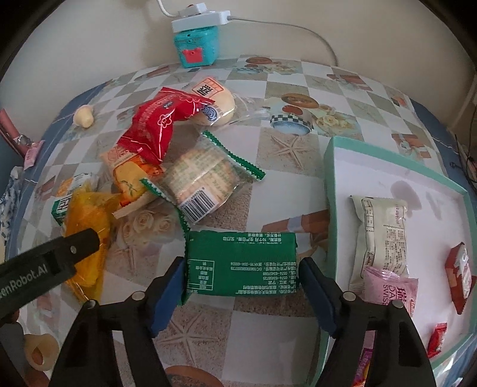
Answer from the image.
Judging by the image, which way, down or up, should the red-and-white packet seen at <148, 137> go to reach the green snack packet seen at <227, 263>?
=> down
In which horizontal direction must the red-and-white packet seen at <148, 137> be translated to be centred in the frame?
=> right
When the green snack packet seen at <227, 263> is moved to the red-and-white packet seen at <148, 137>, does it go right or left in the photo?
=> left
With the gripper camera view in mind, would the green snack packet seen at <227, 263> be narrower than 0.06 metres? Write 1 for yes and 0 for no.
=> 1
